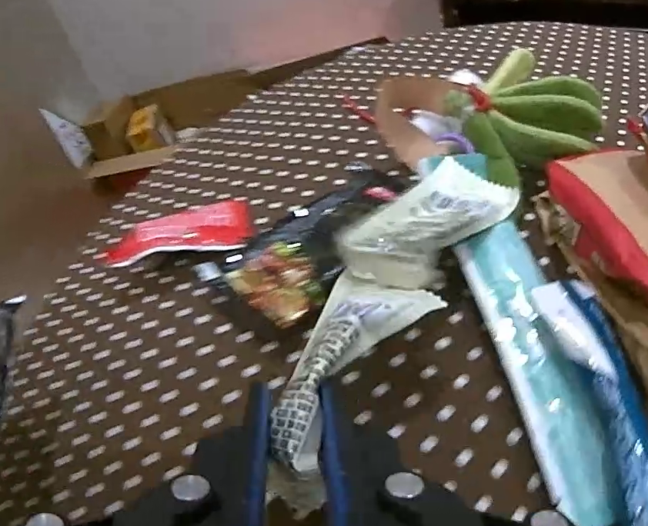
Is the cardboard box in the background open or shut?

The cardboard box is open, with its flaps spread out.

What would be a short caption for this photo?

Gripper picking up a wrapper from a cluttered table

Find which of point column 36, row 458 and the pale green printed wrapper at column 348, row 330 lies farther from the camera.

Point column 36, row 458

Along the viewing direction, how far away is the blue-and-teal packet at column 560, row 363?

13.4 cm

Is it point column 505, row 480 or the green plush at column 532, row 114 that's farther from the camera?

The green plush at column 532, row 114

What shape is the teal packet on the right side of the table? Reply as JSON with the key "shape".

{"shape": "long narrow rectangle"}

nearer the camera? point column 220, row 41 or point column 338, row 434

Point column 338, row 434

